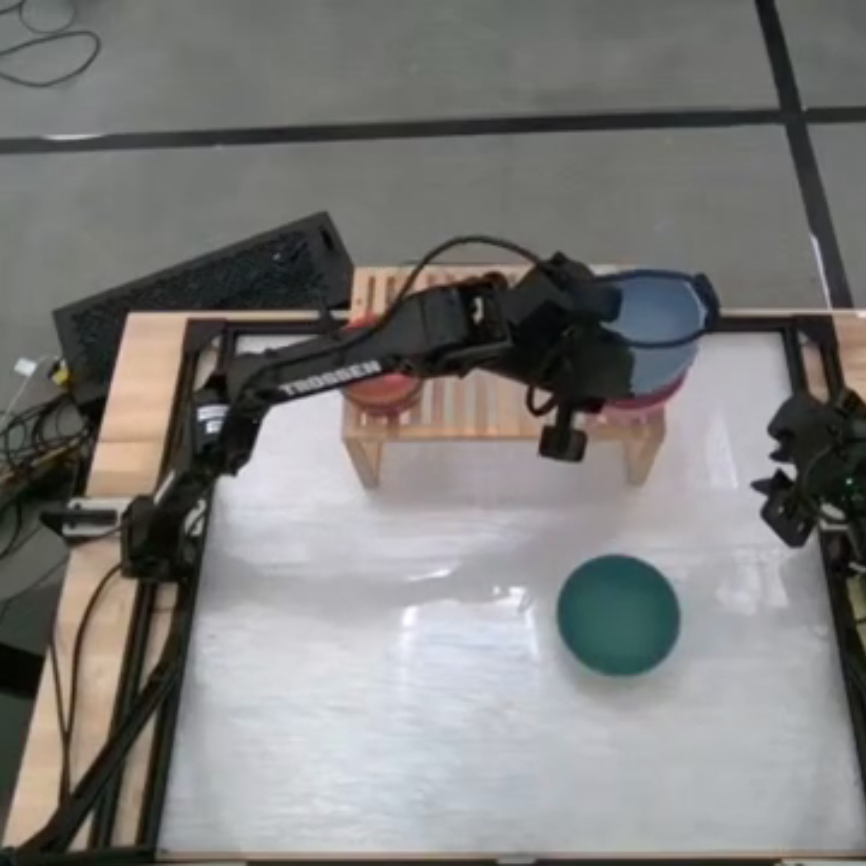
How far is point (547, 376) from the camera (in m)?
0.732
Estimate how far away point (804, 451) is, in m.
0.676
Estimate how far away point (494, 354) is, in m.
0.672
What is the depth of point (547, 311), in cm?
66.2
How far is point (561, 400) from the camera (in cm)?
78.6
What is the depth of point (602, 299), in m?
0.769
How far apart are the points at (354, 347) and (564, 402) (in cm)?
22.4
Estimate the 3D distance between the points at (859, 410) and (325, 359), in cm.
54.3
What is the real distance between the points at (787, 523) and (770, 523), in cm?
1.6
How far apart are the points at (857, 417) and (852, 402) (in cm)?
1.6
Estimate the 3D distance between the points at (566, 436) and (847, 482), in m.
0.258
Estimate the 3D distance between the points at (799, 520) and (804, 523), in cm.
0.7
